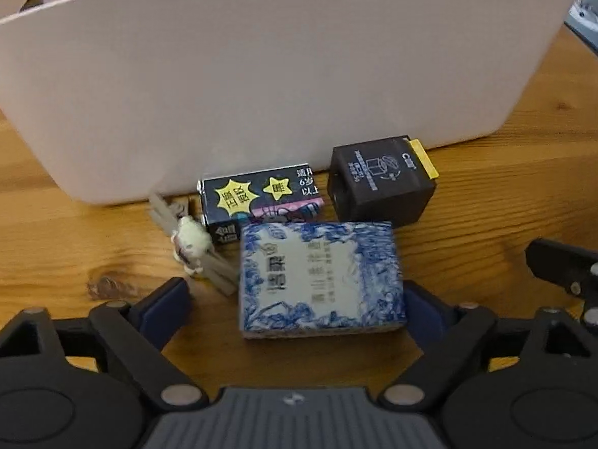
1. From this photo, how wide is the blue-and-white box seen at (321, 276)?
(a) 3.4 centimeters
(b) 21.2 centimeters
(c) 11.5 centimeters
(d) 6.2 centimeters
d
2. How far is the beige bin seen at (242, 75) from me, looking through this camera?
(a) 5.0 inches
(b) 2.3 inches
a
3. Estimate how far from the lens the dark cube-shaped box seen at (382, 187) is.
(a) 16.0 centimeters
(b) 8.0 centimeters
a
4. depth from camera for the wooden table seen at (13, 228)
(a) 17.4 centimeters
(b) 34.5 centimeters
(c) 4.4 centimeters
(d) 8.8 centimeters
a
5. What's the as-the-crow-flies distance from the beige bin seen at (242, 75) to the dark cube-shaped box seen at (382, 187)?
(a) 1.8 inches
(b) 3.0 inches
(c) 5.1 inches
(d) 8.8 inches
b
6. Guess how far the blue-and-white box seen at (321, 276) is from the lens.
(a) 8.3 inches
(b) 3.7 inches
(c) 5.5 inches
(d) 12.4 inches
c
